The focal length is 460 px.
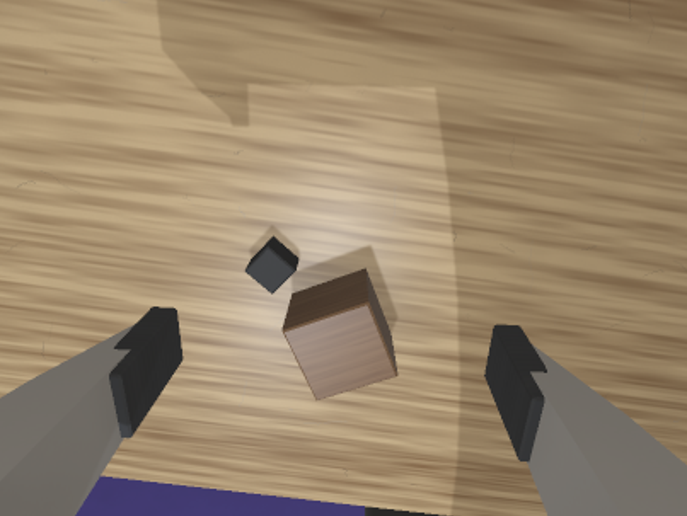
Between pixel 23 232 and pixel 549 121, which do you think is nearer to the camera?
pixel 549 121

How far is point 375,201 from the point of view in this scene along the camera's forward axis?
24.6 centimetres

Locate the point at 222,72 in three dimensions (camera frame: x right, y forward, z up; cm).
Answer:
(-5.8, 22.5, 8.9)

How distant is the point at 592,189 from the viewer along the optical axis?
0.242 m

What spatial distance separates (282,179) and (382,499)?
237 mm

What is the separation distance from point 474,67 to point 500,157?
46mm

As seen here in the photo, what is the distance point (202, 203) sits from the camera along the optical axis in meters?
0.248

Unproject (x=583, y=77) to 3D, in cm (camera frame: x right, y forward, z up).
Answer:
(11.5, 22.3, 8.6)

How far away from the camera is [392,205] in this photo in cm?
24.6

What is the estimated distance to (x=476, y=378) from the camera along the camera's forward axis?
0.284 meters

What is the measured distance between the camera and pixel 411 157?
23.8cm

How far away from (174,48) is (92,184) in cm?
8.4

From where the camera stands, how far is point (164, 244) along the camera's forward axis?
0.840 feet

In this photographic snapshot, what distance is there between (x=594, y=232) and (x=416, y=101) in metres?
0.121

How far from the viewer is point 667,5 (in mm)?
213

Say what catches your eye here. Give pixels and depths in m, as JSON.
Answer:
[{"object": "cube", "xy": [271, 264], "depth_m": 0.238}]
